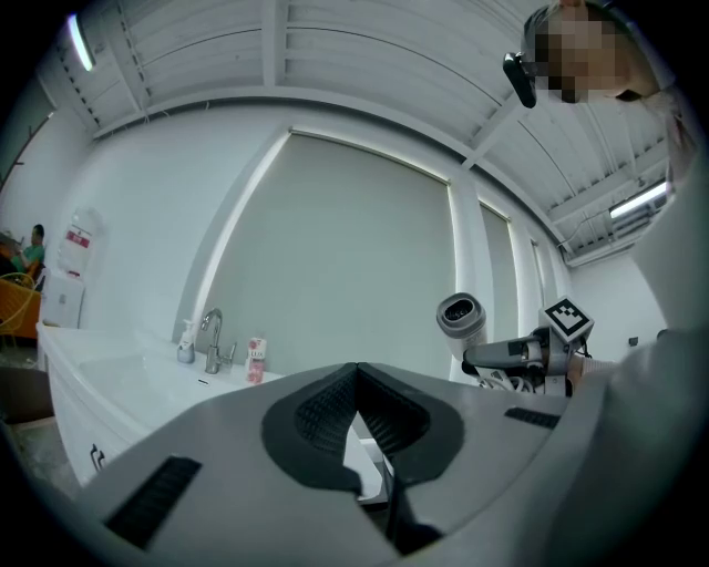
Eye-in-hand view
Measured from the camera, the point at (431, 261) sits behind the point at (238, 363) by 16.9 in.
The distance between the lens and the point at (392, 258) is 40.6 in.
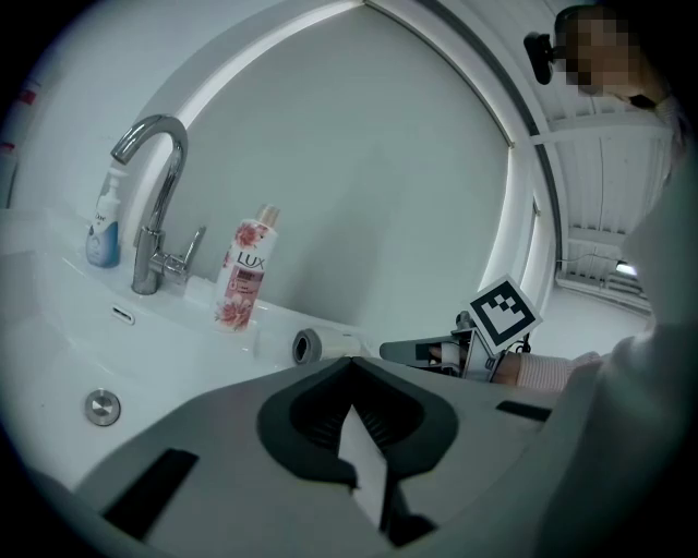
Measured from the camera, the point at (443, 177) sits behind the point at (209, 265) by 9.1 in.
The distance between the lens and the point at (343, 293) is 20.6 in.
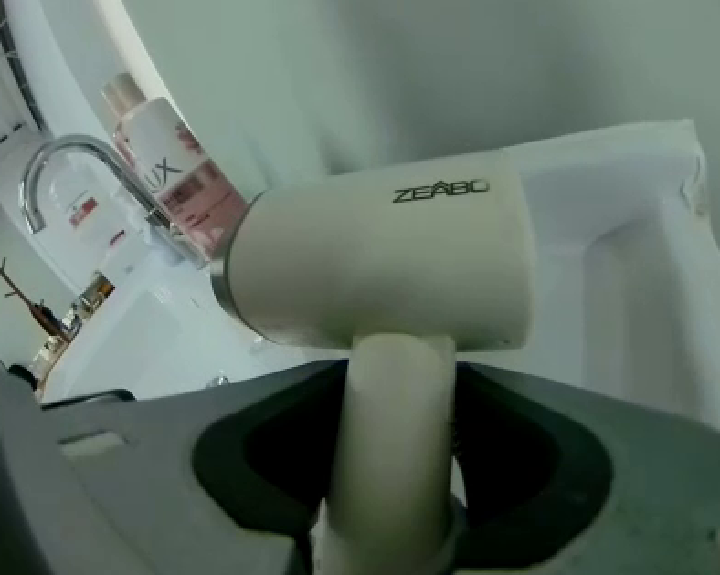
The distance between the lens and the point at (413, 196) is 3.1 in.
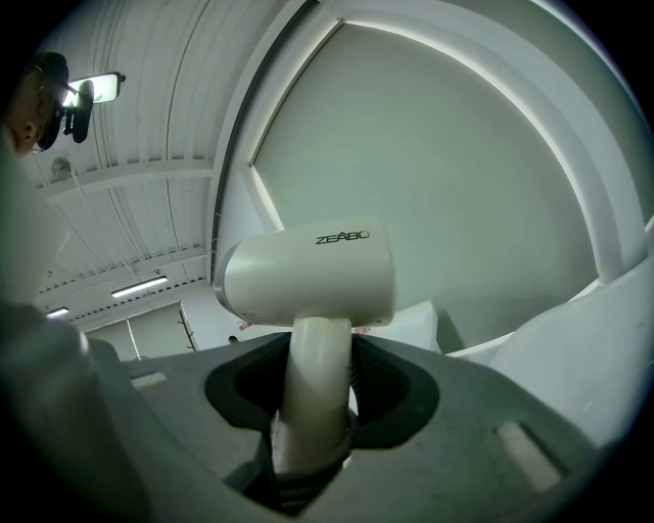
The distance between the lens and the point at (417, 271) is 26.1 in.
